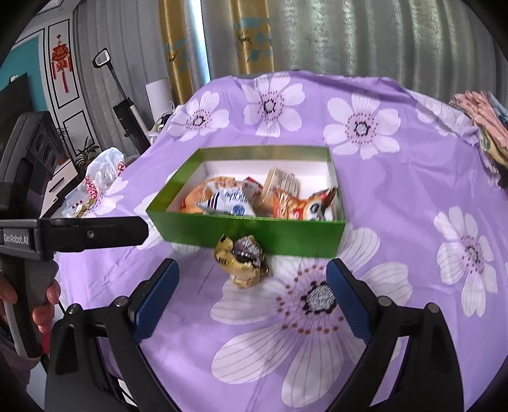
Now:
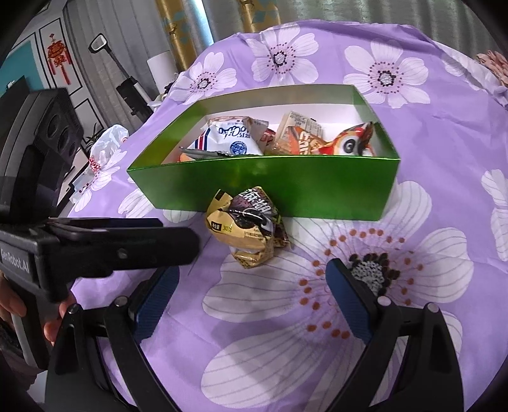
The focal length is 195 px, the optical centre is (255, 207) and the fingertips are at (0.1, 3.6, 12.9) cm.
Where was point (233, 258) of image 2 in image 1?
[231, 282]
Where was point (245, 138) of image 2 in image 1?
[243, 202]
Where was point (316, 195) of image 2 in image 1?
[290, 241]
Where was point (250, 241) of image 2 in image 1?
[245, 272]
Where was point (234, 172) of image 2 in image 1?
[233, 223]
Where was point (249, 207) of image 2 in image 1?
[246, 250]
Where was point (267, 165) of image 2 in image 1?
[257, 222]
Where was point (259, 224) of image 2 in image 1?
[252, 261]
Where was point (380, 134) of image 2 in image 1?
[340, 196]
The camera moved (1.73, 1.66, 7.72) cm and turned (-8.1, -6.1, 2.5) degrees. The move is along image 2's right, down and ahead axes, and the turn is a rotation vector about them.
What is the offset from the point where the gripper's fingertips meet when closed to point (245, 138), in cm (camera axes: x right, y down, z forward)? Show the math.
Same point in image 1: (243, 202)
Lens distortion: too large to triangulate
Depth by eye ≈ 14.5 cm
Right of the camera ≈ -0.8 cm
Down from the camera ≈ -5.4 cm
Offset = (right, down, depth) - fingertips = (-0.8, -5.4, 14.5) - (0.1, 3.6, 12.9) = (-0.9, -9.0, 1.6) cm
Would closing now pinch that exact spot? no
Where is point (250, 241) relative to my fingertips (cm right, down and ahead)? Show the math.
Same point in image 1: (245, 272)
Lens distortion: small
Without the rotation = (245, 272) rotated by (8.1, 6.1, -2.5) degrees = (268, 243)
Shift in x = 268 - 250 = 18 px
Pixels from centre = 268 - 255 = 13 px
Depth = (focal length × move right - pixels from centre × move ahead) / shift = (195 × 1.73 - 13 × 7.72) / 18 = (337.35 - 100.36) / 18 = 236.99 / 18 = 13.2 cm
Right of the camera = (x - centre x) × depth / focal length = (250 - 255) × 13.2 / 195 = -0.3 cm
Down from the camera = (y - centre y) × depth / focal length = (241 - 207) × 13.2 / 195 = 2.3 cm
Offset = (right, down, depth) - fingertips = (-0.3, 2.3, 13.2) - (0.1, 3.6, 12.9) = (-0.4, -1.3, 0.3) cm
Would closing now pinch that exact spot? maybe
